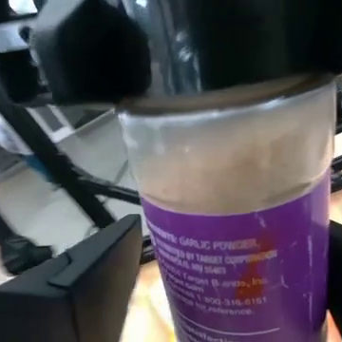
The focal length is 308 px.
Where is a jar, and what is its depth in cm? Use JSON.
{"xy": [236, 228], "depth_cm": 5.6}
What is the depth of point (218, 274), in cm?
6.2
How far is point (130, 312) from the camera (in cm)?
57.3
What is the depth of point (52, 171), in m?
0.56
